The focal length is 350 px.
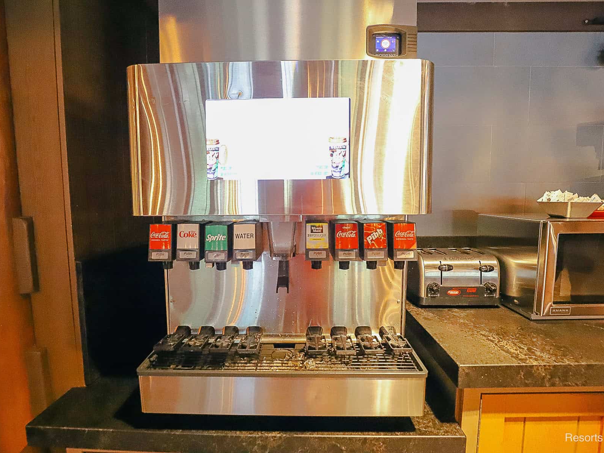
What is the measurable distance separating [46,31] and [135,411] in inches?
41.3

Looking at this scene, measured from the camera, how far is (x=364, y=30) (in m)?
0.99

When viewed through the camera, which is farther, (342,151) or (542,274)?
(542,274)

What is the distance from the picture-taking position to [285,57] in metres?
1.00

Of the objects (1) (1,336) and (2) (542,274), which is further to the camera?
(2) (542,274)

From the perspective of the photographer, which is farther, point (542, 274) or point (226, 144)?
point (542, 274)

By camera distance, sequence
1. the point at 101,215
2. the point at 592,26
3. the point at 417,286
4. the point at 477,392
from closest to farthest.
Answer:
the point at 477,392
the point at 101,215
the point at 417,286
the point at 592,26

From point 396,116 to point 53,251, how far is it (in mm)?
1024

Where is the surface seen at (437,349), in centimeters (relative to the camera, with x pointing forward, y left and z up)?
(100, -38, -35)

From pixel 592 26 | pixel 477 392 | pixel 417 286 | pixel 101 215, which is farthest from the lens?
pixel 592 26

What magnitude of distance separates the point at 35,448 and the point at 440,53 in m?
2.08

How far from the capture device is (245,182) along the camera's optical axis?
944mm

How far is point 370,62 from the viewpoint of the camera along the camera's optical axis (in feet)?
2.98

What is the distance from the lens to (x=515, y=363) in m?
0.89

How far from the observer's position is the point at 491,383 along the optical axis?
2.87 ft

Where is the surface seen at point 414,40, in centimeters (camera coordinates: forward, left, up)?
(99, -32, 53)

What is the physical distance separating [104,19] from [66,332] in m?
0.98

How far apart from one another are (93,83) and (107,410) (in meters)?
0.94

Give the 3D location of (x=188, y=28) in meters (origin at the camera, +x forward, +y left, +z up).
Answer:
(0.99, 0.33, 0.57)

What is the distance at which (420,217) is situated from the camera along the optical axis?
1615 millimetres

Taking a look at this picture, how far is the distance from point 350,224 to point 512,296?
30.0 inches

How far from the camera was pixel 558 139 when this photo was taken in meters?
1.62

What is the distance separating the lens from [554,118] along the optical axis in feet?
5.28
